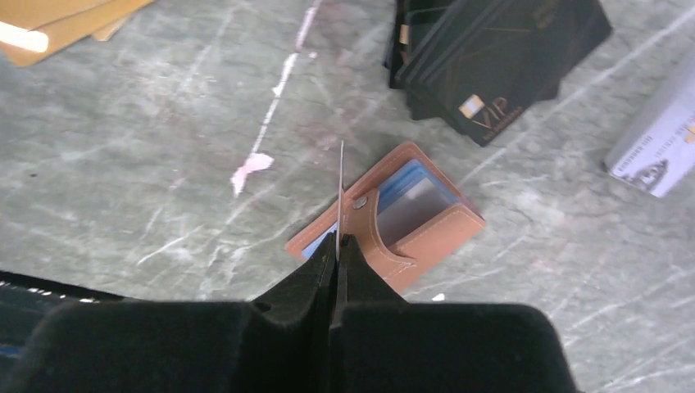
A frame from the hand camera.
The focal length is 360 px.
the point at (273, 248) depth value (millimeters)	233
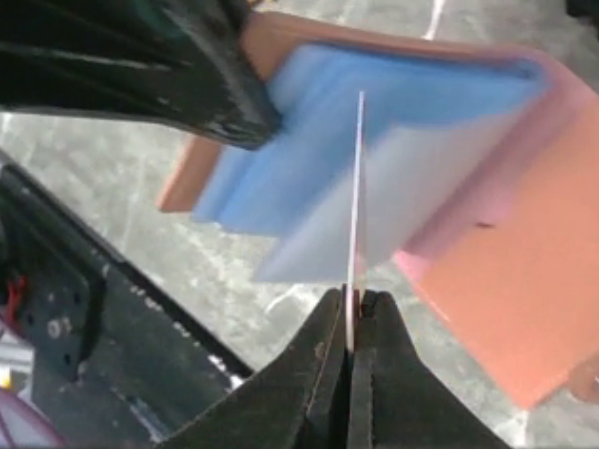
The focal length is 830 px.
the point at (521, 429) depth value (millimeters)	285
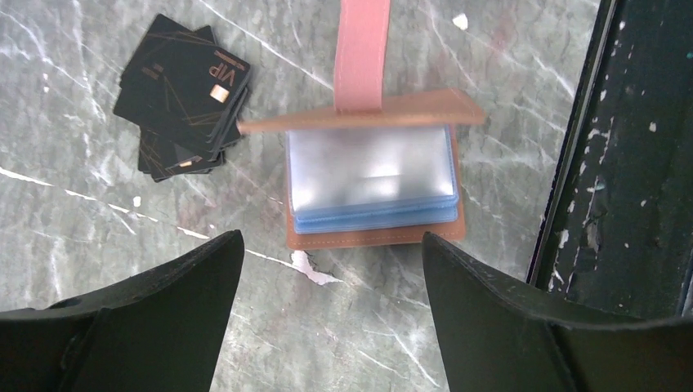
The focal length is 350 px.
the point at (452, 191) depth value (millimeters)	194
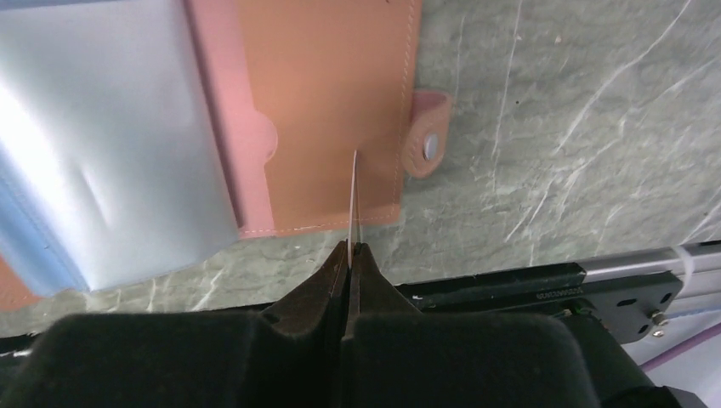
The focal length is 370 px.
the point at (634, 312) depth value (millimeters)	266
